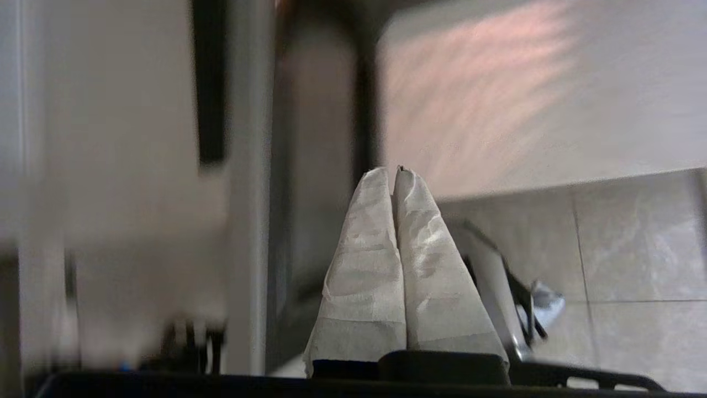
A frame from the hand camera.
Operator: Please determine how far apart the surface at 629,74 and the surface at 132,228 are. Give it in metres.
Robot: 0.853 m
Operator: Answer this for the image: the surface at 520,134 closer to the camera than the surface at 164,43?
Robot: Yep
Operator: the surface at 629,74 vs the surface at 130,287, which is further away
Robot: The surface at 130,287
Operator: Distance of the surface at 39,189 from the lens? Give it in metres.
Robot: 0.831 m
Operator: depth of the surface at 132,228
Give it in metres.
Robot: 0.717 m
